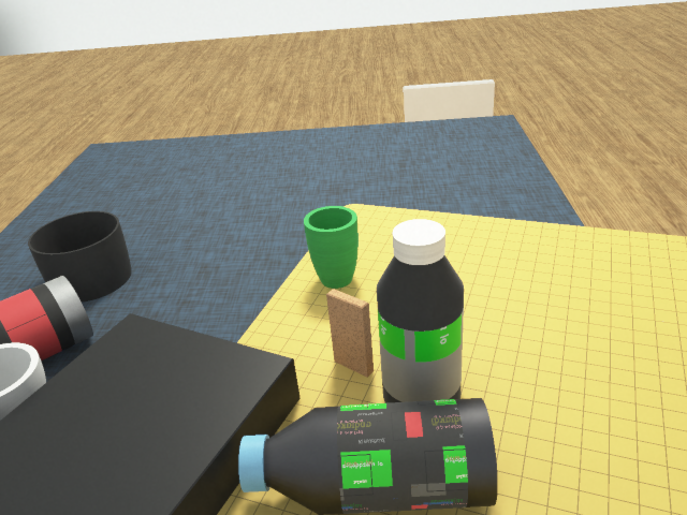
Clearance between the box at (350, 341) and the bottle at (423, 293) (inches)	0.5
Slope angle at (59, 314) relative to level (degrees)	60
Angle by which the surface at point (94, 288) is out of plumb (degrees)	5
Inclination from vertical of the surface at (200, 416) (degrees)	90
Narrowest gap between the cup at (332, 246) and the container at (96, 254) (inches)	6.8
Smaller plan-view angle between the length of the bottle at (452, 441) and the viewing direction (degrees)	87
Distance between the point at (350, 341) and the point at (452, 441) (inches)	5.0
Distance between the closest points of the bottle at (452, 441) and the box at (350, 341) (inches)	2.5
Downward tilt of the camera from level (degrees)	32
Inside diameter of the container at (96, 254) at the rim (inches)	2.9
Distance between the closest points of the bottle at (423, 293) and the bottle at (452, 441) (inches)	0.8
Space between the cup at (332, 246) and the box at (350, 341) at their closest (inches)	3.1
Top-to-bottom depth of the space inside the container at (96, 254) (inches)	1.9
